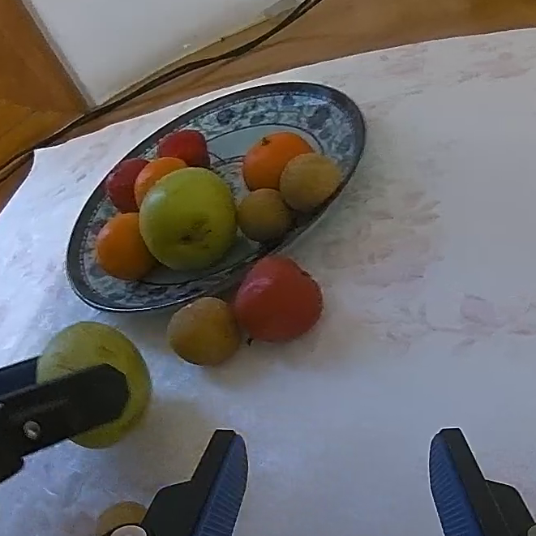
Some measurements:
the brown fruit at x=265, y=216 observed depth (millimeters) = 206
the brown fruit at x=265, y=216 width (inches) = 0.9
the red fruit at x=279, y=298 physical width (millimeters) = 31
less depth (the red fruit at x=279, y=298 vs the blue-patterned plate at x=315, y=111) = red fruit
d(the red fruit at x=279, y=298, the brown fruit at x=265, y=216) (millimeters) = 49
